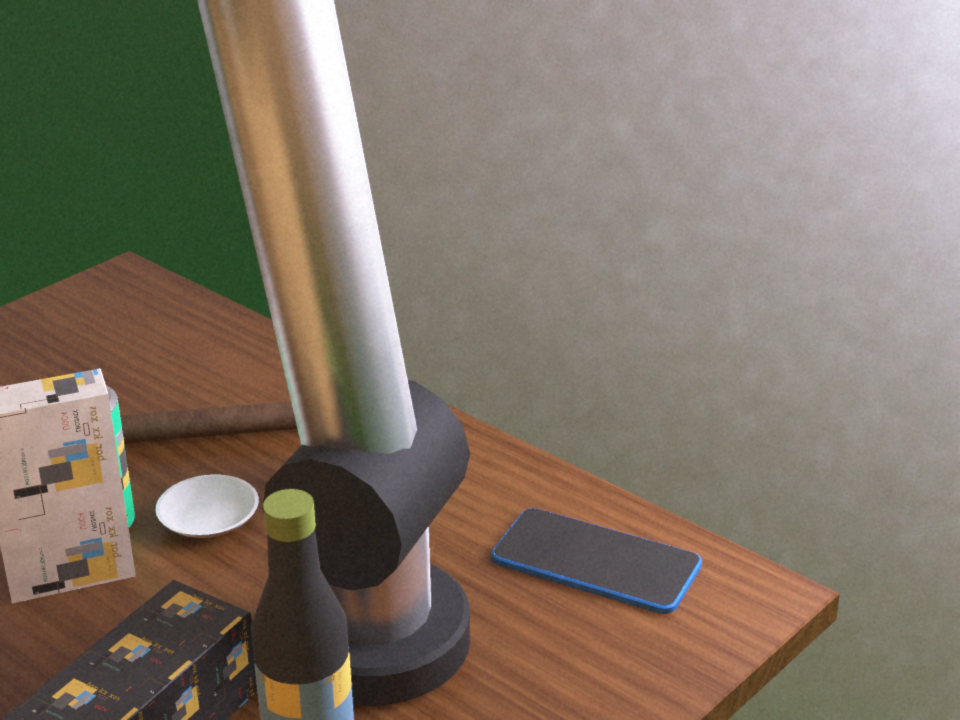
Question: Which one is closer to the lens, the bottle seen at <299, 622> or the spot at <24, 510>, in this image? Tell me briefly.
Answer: The bottle seen at <299, 622>.

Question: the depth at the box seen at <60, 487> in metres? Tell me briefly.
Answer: About 1.23 metres.

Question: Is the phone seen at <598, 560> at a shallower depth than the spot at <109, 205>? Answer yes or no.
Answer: yes

